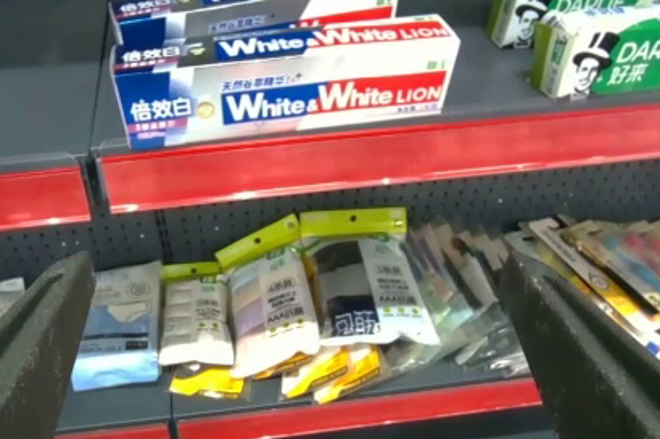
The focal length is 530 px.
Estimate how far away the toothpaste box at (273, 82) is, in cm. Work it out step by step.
True size ≈ 22.4 cm
Opposite edges: (119, 99), (454, 63)
Size in the image = sqrt((454 - 119)^2 + (99 - 63)^2) = 337 px
Distance = focal length * true size / size in the image = 530 * 22.4 / 337 = 35.2 cm
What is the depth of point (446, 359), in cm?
69.6
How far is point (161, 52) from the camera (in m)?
0.34
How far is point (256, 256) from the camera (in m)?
0.78
